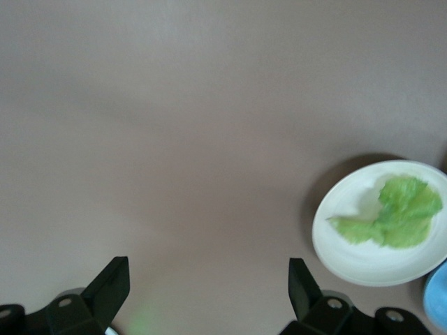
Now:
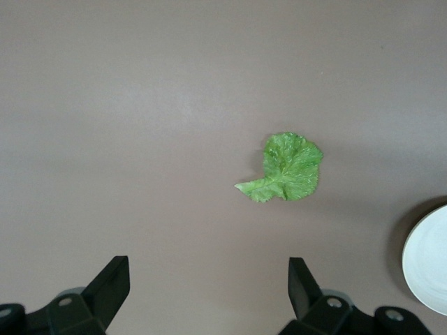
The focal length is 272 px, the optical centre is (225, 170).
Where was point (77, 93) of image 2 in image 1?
out of view
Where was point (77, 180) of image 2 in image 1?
out of view
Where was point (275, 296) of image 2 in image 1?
[170, 219]
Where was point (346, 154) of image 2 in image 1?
[290, 67]
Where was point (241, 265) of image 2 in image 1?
[137, 176]
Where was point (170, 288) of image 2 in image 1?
[50, 185]
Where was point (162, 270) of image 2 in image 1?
[43, 161]
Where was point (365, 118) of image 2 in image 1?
[326, 23]
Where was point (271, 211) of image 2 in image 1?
[183, 118]
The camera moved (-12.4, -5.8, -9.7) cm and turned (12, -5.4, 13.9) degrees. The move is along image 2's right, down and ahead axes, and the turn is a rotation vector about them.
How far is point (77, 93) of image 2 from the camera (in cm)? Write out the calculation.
In image 1: out of view, so can't triangulate
Estimated depth ≈ 54.8 cm
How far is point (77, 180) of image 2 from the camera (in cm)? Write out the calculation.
In image 1: out of view, so can't triangulate
Estimated depth ≈ 58.0 cm
